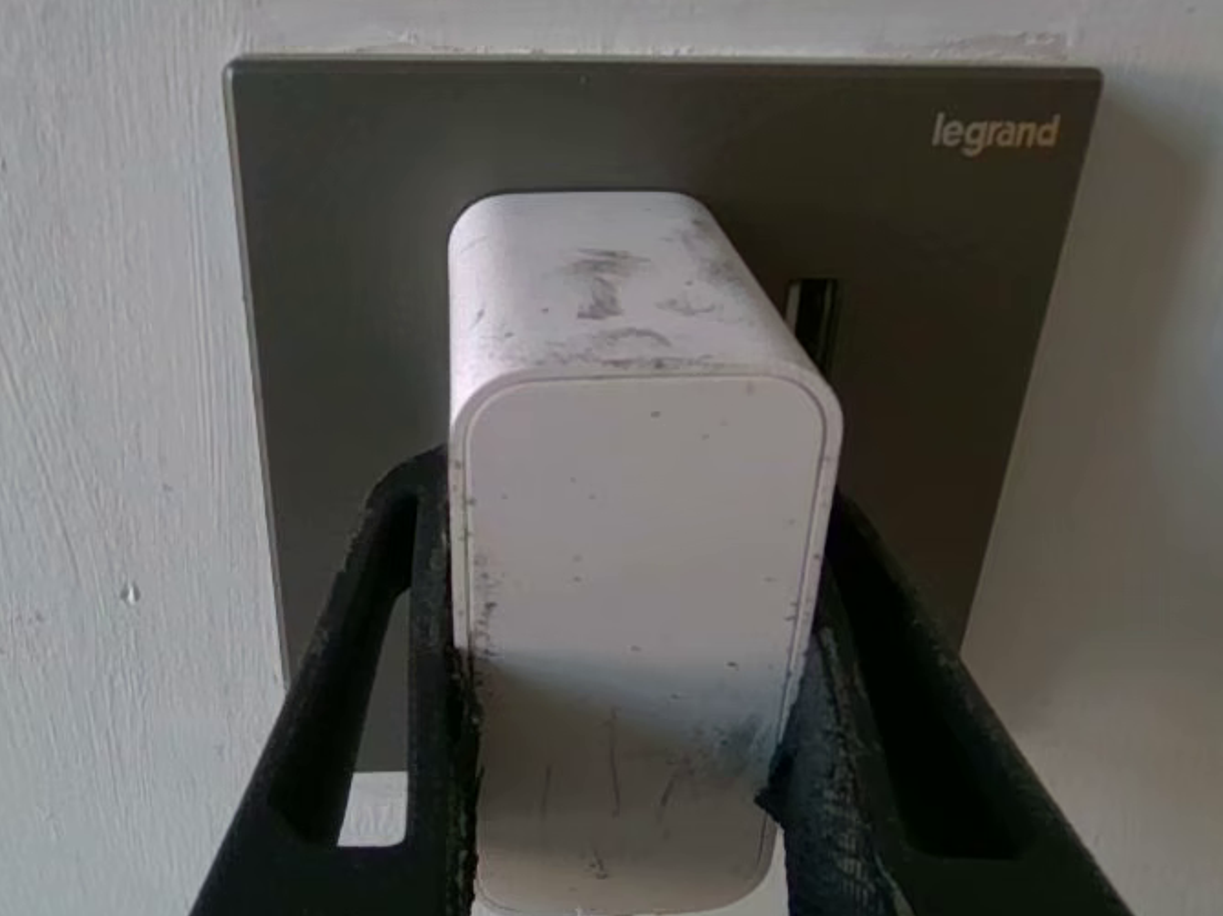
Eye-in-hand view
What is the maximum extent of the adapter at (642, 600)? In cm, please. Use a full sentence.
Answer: In the real world, the longest dimension of the adapter at (642, 600) is about 7.3 cm.
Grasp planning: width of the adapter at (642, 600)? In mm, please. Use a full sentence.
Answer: The true width of the adapter at (642, 600) is 30 mm.
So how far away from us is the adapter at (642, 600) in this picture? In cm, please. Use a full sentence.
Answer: The camera sees the adapter at (642, 600) at a depth of 9.8 cm.
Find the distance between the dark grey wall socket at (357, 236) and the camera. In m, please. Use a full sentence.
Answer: The dark grey wall socket at (357, 236) sits 0.125 m from the camera.
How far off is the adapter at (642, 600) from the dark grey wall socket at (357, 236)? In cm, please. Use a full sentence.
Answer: The distance from the dark grey wall socket at (357, 236) to the adapter at (642, 600) is 5.3 cm.
